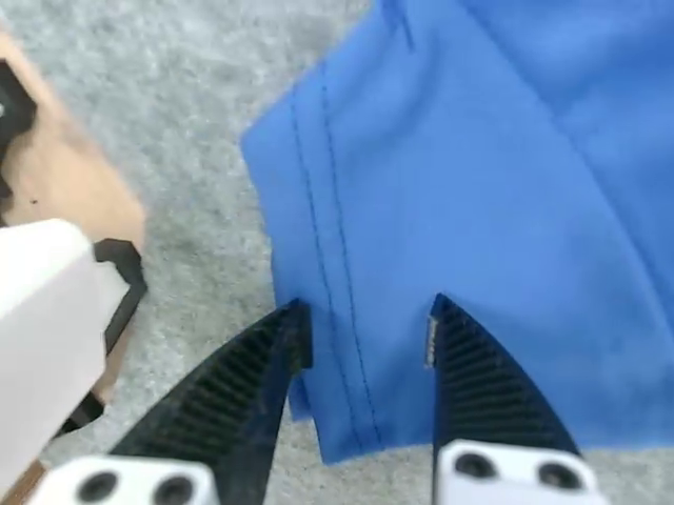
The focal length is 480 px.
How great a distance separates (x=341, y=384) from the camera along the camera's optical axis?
0.141 m

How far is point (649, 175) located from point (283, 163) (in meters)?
0.086

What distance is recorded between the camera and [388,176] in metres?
0.117

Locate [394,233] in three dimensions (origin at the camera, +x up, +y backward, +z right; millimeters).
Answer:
(3, -122, 16)

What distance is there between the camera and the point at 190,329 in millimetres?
143

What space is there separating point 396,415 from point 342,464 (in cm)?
3.8

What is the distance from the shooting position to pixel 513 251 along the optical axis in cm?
12.2

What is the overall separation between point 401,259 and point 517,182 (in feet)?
0.111

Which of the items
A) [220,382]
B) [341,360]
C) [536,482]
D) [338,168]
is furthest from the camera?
[341,360]

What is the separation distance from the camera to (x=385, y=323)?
13.3 cm

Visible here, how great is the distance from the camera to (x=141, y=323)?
14.4 cm

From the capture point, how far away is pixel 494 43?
105mm

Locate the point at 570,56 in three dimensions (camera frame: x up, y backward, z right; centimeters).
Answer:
(4.1, -10.4, 5.1)

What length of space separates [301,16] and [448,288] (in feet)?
0.248

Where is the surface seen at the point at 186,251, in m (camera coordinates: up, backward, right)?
(-0.002, -0.133, -0.040)

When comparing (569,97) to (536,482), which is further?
(569,97)

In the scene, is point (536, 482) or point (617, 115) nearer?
point (536, 482)

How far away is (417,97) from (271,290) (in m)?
0.065

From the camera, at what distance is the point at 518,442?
0.267 ft

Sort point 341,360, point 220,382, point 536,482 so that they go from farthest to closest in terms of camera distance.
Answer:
point 341,360 → point 220,382 → point 536,482

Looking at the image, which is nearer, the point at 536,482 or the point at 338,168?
the point at 536,482

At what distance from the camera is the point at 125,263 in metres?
0.130

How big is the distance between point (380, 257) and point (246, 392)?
1.95 inches
